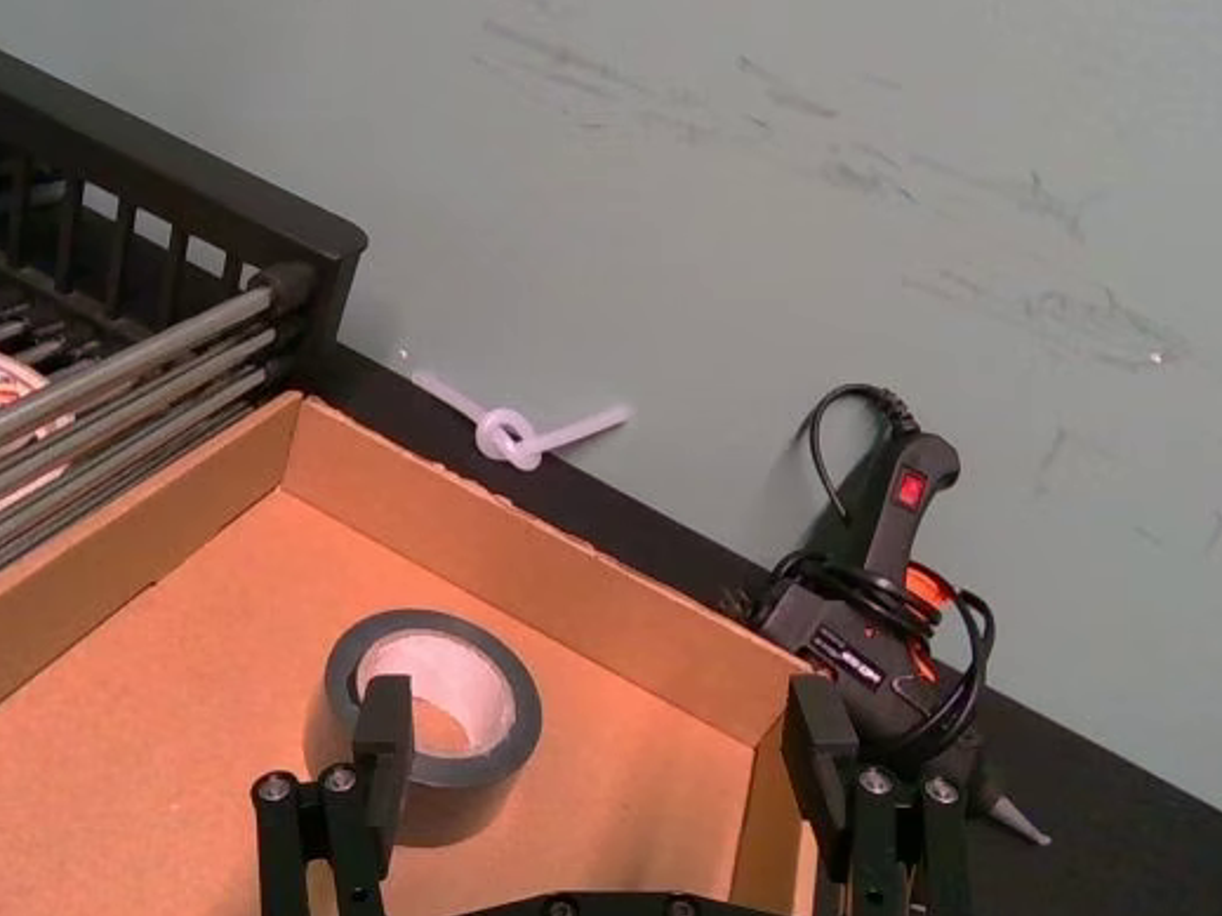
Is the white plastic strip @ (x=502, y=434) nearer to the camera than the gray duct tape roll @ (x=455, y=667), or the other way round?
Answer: The gray duct tape roll
